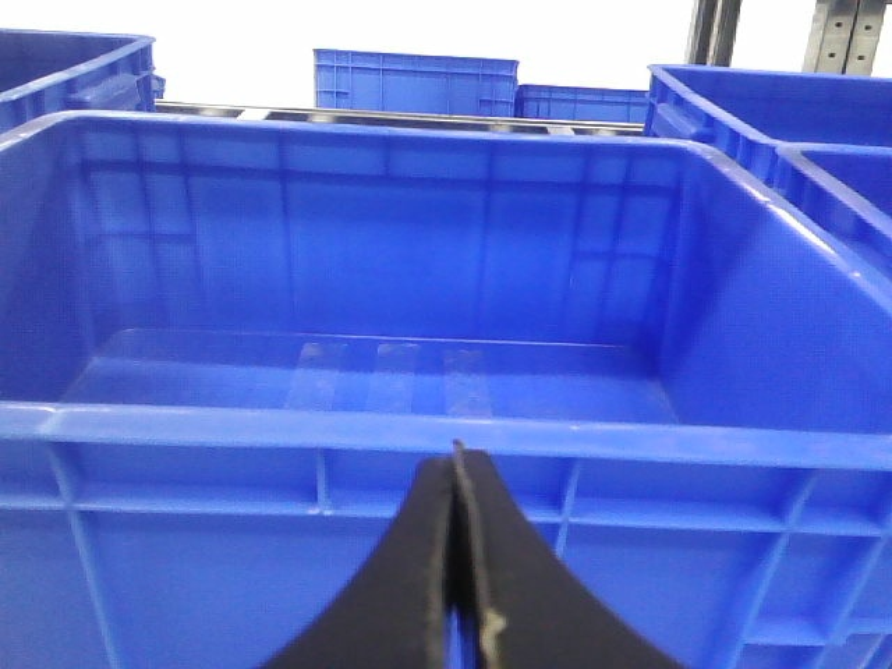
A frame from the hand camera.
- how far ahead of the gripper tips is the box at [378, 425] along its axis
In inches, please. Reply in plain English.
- Projected onto the approach axis, the distance from the fingertips to the box at [378, 425] comes to 2.0 in.
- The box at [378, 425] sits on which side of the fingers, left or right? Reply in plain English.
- Measured against the claw, the box at [378, 425] lies left.
